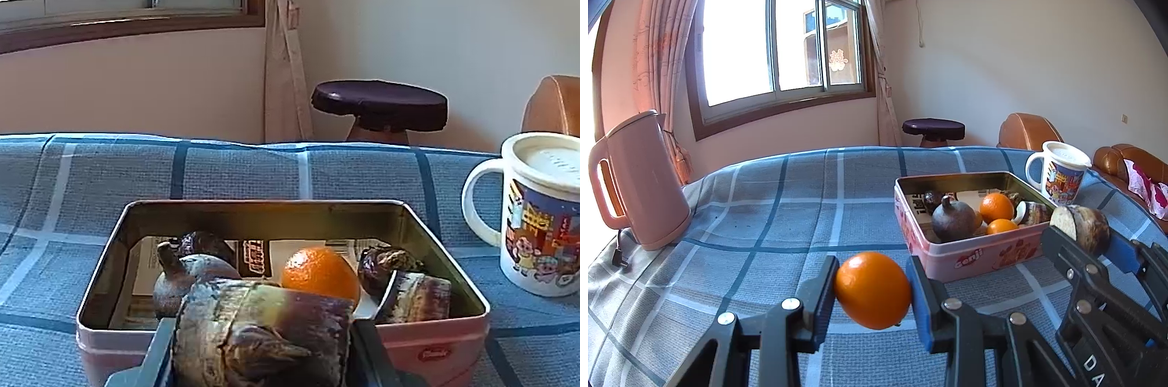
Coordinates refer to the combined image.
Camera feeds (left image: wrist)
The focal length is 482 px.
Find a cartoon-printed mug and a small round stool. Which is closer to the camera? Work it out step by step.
Cartoon-printed mug: at (544, 225), depth: about 28.4 cm
Small round stool: at (380, 103), depth: about 189.6 cm
Depths: 28.4 < 189.6
Answer: cartoon-printed mug
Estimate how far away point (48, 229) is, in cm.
37.0
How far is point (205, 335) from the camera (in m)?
0.099
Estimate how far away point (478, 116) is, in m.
2.257
